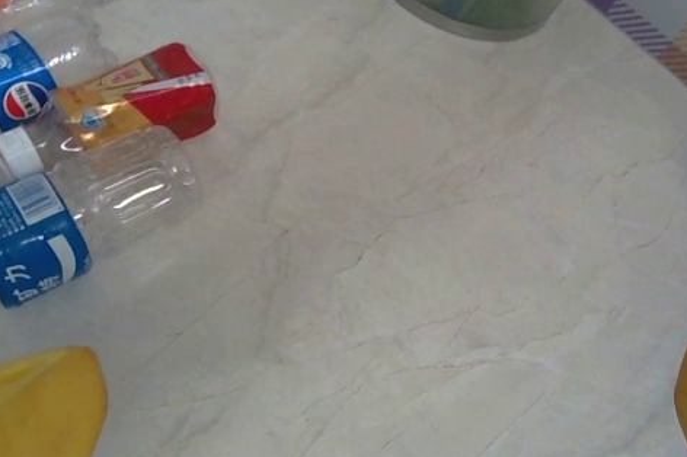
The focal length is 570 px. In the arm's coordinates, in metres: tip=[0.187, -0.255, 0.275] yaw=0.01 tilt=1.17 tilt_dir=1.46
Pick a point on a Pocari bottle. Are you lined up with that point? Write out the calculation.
Pocari bottle: at (22, 239)
Where the gripper would land, going straight down: below the picture
Gap right in the picture ≈ -0.135 m
Gap up in the picture ≈ 0.121 m
Picture right, in the arm's axes = (cos(yaw), sin(yaw)) = (cos(0.01), sin(0.01)) = (1.000, 0.010)
Picture up, in the arm's axes = (-sin(yaw), cos(yaw)) = (-0.010, 1.000)
Move = gap right * picture right + gap up * picture up = -0.135 * (1.000, 0.010) + 0.121 * (-0.010, 1.000) = (-0.136, 0.120) m
Goal = tip + move = (0.187, -0.255) + (-0.136, 0.120) = (0.051, -0.135) m
Distance to move = sqrt((-0.136)^2 + 0.120^2) = 0.181 m
Lined up (within 0.02 m)? 0.181 >= 0.02, so no
